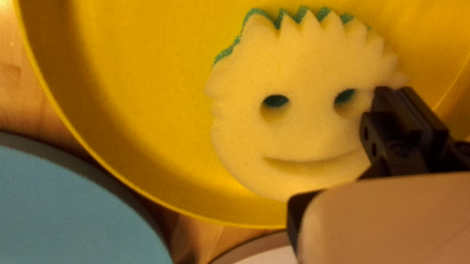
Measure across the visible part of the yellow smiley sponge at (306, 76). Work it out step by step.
Physical size ≈ 10.1 cm
Endpoints: (256, 193), (335, 13)
Size in the image = √((335 - 256)² + (193 - 13)²) = 197 px
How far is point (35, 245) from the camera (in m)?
0.227
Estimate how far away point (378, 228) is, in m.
0.067
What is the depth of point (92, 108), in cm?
17.1
